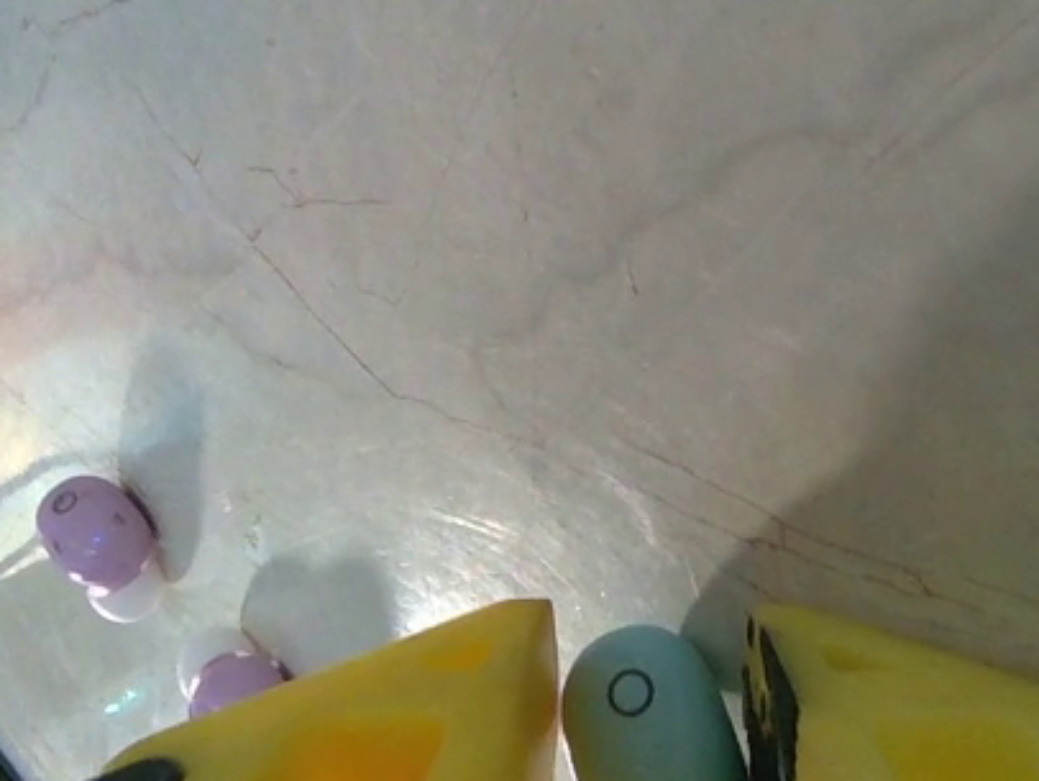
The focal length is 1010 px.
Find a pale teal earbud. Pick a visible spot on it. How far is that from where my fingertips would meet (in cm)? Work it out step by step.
Where the fingertips would meet: at (656, 654), depth ≈ 9.3 cm
Pale teal earbud: at (653, 746), depth ≈ 8.7 cm
Forward = object depth − fingertip depth = 8.7 − 9.3 = -0.6 cm
Right of the fingertips ≈ 0.0 cm
Down from the fingertips ≈ 0.6 cm
Straight-line distance = √(forward² + right² + down²) = √((-0.6)² + 0.0² + 0.6²) = 0.8 cm
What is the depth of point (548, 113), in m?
0.091
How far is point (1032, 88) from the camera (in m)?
0.064
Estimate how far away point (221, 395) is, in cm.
14.9
